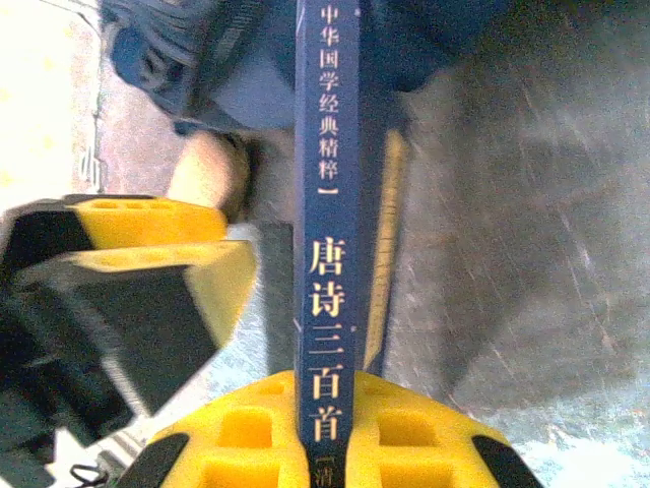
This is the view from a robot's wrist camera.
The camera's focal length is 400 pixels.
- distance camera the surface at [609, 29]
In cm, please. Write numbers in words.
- fourteen centimetres
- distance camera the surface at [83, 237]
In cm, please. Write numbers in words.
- seventeen centimetres
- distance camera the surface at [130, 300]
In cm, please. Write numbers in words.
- twelve centimetres
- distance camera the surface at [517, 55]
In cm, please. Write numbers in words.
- sixteen centimetres
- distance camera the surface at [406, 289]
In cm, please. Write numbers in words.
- twenty centimetres
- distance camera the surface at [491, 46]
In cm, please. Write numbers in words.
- seventeen centimetres
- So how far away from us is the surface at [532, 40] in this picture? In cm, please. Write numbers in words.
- sixteen centimetres
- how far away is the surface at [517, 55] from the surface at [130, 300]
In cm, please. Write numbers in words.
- seventeen centimetres
